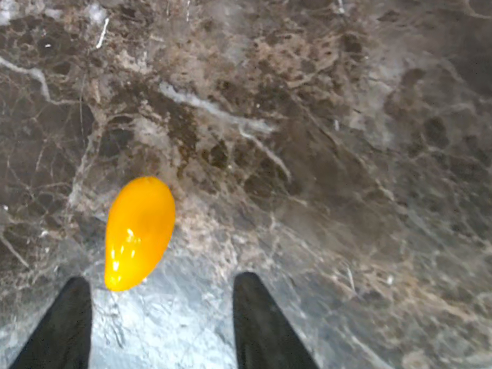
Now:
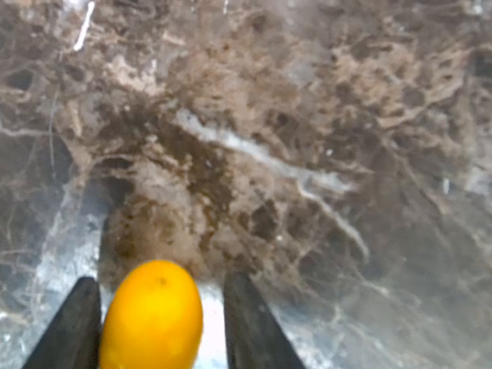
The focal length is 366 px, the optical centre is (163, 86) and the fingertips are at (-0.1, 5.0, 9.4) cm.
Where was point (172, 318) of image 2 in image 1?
[153, 201]
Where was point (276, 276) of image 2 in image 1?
[229, 195]
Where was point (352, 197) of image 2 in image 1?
[276, 135]
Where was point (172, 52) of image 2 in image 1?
[156, 46]
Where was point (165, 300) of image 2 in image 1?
[149, 191]
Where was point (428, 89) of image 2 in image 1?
[317, 61]
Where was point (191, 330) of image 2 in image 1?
[165, 211]
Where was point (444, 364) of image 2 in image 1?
[353, 259]
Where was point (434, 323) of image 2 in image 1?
[341, 226]
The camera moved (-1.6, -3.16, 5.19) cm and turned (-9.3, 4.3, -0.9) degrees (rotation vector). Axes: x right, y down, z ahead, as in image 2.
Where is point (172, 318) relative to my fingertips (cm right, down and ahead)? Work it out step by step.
In image 1: (153, 201)
Lens distortion: small
With the camera's turn undone = (153, 201) rotated by (9.3, -4.3, 0.9) degrees = (125, 138)
Disparity in y = 138 - 318 = -180 px
Pixels from centre = 138 - 86 = 52 px
Depth = (focal length * move down - pixels from centre * move ahead) / disparity = (366 * (-3.16) - 52 * 5.19) / (-180) = (-1156.56 - 269.88) / (-180) = -1426.44 / (-180) = 7.9 cm
Right of the camera ~ 0.2 cm
Down from the camera ~ 4.7 cm
Offset = (right, down, depth) - fingertips = (0.2, 4.7, 7.9) - (-0.1, 5.0, 9.4) = (0.3, -0.3, -1.5) cm
Would closing now pinch that exact spot? yes
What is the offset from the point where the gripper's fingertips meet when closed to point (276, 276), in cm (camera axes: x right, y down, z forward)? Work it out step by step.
In image 1: (229, 195)
Lens distortion: small
With the camera's turn undone = (229, 195) rotated by (9.3, -4.3, 0.9) degrees = (198, 133)
Disparity in y = 133 - 276 = -143 px
Pixels from centre = 133 - 86 = 47 px
Depth = (focal length * move down - pixels from centre * move ahead) / disparity = (366 * (-3.16) - 47 * 5.19) / (-143) = (-1156.56 - 243.93) / (-143) = -1400.49 / (-143) = 9.8 cm
Right of the camera ~ 3.0 cm
Down from the camera ~ 4.8 cm
Offset = (right, down, depth) - fingertips = (3.0, 4.8, 9.8) - (-0.1, 5.0, 9.4) = (3.1, -0.2, 0.4) cm
Would closing now pinch that exact spot? maybe
